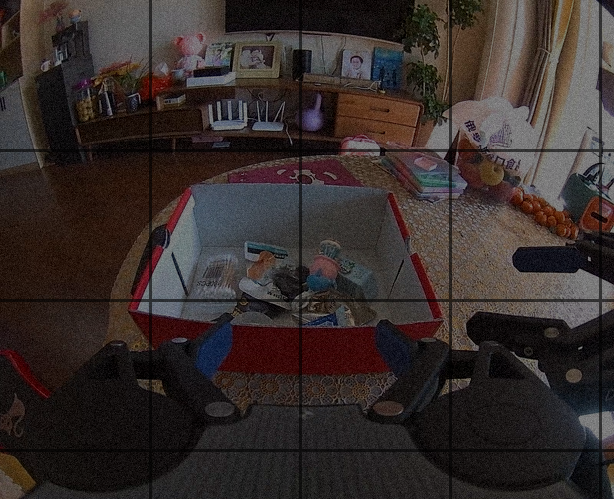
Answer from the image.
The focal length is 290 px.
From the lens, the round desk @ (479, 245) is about 47.9 centimeters away.
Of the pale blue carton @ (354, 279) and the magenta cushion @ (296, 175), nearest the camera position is the pale blue carton.
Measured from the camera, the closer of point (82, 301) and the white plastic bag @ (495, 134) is the white plastic bag @ (495, 134).
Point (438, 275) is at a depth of 41.6 centimeters.
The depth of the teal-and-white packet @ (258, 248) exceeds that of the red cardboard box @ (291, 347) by 15.8 centimeters.
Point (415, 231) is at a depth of 49.6 centimeters.
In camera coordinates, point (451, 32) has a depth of 120.2 centimeters.
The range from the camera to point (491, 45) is 110.0 centimeters.
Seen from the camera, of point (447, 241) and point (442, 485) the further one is point (447, 241).
